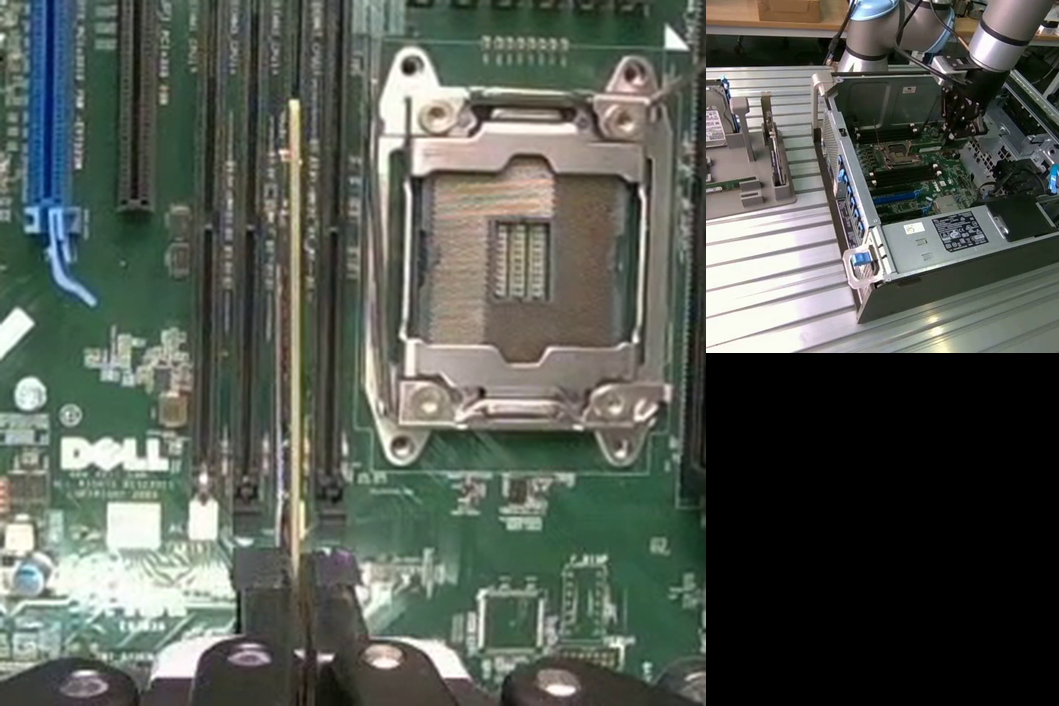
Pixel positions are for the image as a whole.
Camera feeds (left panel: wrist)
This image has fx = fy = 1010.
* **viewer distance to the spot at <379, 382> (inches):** 10.0
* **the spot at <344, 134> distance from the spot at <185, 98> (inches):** 1.6
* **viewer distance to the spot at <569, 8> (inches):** 9.9
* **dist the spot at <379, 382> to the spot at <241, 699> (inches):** 6.2
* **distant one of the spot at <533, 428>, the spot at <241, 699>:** spot at <533, 428>
